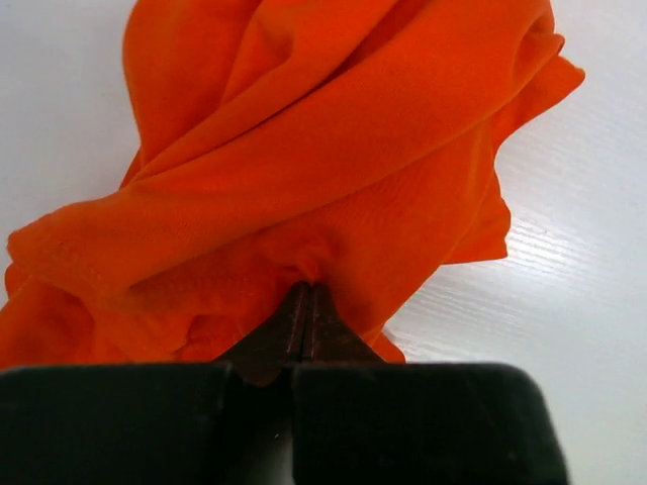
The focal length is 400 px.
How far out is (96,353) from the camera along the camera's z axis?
18.2 centimetres

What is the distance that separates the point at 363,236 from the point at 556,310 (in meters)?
0.140

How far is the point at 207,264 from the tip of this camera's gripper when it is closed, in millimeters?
39

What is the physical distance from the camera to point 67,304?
0.174 metres

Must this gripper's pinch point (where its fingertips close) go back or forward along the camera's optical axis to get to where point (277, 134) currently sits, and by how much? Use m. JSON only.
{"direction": "back", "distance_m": 0.033}

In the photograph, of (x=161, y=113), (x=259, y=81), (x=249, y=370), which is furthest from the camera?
(x=161, y=113)

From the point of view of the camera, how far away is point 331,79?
0.375ft

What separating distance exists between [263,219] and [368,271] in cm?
4.0

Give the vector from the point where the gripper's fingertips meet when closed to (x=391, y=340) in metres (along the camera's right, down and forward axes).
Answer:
(0.040, 0.032, 0.056)

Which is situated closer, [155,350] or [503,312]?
[155,350]

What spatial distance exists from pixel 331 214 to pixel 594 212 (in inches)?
5.96

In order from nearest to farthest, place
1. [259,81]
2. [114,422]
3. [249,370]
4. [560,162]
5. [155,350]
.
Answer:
1. [114,422]
2. [249,370]
3. [259,81]
4. [155,350]
5. [560,162]

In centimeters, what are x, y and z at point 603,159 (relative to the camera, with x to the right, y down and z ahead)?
(13.6, -4.4, 19.2)

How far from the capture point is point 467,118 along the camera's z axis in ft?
0.382

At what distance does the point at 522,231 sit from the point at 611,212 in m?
0.047

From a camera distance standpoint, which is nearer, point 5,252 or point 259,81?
point 259,81

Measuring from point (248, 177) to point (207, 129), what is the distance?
2.0cm

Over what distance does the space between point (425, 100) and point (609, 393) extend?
210mm

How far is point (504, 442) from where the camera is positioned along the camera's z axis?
0.030m

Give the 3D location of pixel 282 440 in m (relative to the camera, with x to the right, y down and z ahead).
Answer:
(-0.007, 0.029, 0.059)

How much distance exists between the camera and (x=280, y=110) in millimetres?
116

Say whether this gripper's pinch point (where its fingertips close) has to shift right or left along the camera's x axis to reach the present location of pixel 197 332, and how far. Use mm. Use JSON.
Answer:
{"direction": "left", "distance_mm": 52}

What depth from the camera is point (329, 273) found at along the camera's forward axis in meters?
0.138

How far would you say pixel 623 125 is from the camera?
189 mm

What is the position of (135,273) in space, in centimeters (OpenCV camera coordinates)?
(-6.4, 0.8, 13.2)

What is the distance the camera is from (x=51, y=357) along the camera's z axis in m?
0.177

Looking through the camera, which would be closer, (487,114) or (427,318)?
(487,114)
